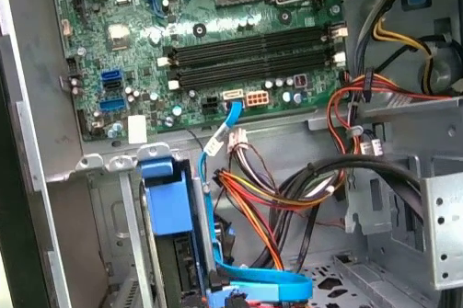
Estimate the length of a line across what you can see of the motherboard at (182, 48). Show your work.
Real size ~ 24.8 cm
Edges: (63, 48), (342, 48)
Size in the image = 342 - 63 = 279 px
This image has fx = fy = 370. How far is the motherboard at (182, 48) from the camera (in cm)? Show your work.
Distance = focal length * real size / size in the image = 370 * 24.8 / 279 = 32.9 cm
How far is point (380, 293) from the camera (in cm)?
26.9
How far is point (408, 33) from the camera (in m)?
0.34
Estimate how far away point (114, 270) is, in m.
0.37
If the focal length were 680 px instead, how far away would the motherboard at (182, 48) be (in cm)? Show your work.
Distance = focal length * real size / size in the image = 680 * 24.8 / 279 = 60.4 cm
